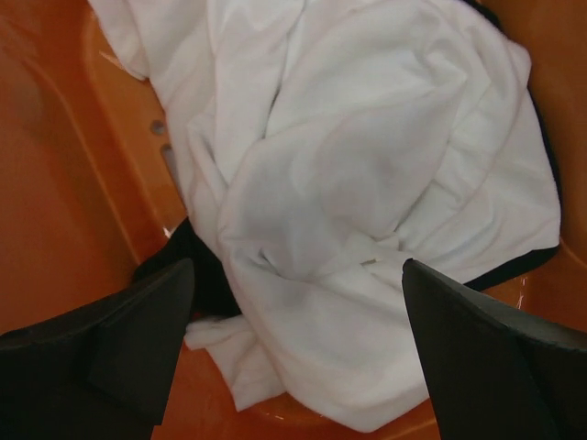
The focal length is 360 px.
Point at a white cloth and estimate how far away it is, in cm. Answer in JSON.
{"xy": [355, 137], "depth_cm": 18.5}
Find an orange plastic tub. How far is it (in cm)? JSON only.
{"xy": [90, 202], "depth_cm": 18.3}
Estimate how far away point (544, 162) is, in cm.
20.1
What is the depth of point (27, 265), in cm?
13.8
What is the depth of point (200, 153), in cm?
19.1
